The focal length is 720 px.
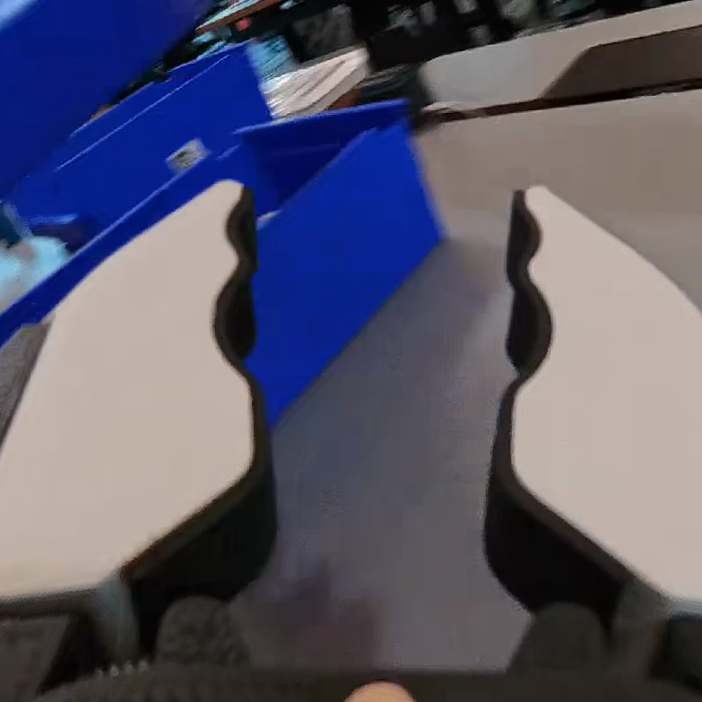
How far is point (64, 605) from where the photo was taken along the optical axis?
0.068 metres

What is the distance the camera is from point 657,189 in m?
0.413

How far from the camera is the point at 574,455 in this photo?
3.09 inches

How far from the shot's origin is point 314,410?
0.426m

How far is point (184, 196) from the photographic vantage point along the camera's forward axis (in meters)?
0.574

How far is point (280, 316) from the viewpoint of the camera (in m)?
0.413
